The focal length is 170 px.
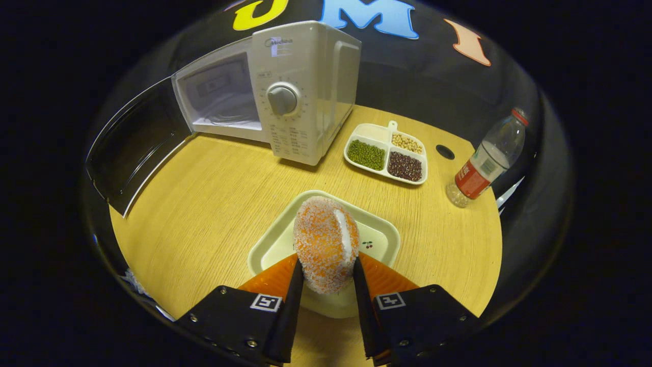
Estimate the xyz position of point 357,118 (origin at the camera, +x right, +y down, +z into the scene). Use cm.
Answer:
(7.7, -20.4, 38.8)

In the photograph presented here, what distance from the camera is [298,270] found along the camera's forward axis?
4.31 inches

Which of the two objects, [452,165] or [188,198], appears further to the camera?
[452,165]

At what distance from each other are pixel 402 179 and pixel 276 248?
205 mm

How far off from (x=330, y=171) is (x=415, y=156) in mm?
166

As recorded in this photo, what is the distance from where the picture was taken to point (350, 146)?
27.9 cm

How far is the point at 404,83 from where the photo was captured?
0.438 meters

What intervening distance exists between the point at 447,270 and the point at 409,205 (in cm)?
12.8

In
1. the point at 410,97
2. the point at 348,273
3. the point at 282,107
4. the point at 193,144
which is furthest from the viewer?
the point at 410,97

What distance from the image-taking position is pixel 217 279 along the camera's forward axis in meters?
0.134

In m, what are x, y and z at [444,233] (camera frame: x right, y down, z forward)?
(0.172, 0.076, 0.190)

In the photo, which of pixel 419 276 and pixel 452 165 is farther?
pixel 452 165

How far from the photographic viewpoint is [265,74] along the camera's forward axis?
131mm

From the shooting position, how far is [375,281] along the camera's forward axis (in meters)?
0.089

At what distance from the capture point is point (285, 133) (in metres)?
0.197

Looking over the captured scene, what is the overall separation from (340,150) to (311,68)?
0.601ft

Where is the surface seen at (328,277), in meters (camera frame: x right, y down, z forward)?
(0.001, 0.078, 0.109)

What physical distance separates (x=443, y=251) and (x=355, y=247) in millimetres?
155

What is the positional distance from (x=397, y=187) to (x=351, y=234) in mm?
155

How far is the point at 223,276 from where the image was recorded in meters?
0.139

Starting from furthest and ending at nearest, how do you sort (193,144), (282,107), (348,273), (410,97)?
(410,97) > (193,144) > (282,107) > (348,273)

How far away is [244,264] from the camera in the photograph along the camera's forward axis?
0.154 meters

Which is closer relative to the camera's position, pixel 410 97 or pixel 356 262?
pixel 356 262
